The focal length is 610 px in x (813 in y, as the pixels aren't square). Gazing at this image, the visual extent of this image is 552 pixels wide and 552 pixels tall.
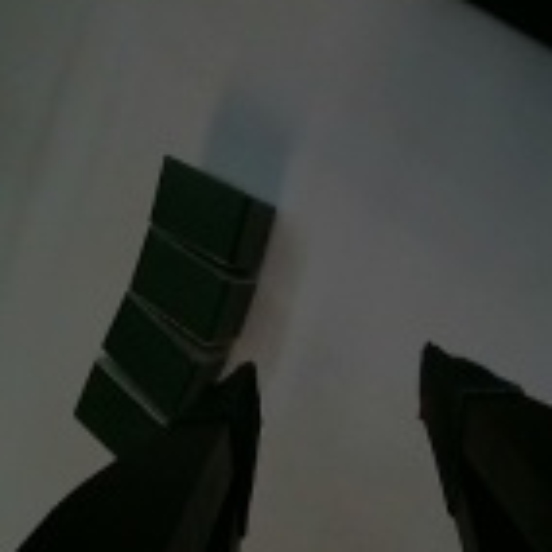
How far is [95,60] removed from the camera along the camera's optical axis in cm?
28.3

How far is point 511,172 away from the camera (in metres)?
0.227

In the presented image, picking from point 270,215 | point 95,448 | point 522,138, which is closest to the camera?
point 522,138

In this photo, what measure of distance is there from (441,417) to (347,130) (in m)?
0.133

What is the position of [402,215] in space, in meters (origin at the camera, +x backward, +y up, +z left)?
(-0.239, 0.018, -0.050)

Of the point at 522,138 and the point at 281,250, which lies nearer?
the point at 522,138

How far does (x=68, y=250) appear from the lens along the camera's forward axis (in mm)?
284

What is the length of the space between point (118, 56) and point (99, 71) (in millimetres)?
11

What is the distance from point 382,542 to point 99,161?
0.175 m

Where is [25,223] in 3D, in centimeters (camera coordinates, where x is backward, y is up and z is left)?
(-29.1, 1.8, 11.7)

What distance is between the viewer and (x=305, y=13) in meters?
0.254

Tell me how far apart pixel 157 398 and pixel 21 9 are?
0.530 ft

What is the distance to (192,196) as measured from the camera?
228 millimetres

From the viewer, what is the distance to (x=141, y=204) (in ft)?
0.897

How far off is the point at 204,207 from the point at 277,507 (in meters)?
0.097

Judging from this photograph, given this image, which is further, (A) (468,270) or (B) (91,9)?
(B) (91,9)

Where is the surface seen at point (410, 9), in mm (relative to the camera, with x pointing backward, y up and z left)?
(-241, 79, -53)

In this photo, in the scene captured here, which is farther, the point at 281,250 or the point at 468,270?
the point at 281,250

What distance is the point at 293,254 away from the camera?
9.90 inches

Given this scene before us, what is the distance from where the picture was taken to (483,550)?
0.112m

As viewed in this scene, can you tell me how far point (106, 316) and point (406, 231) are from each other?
0.444 ft

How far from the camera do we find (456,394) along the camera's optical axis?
12.0 cm

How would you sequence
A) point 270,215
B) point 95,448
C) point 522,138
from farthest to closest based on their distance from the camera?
point 95,448
point 270,215
point 522,138
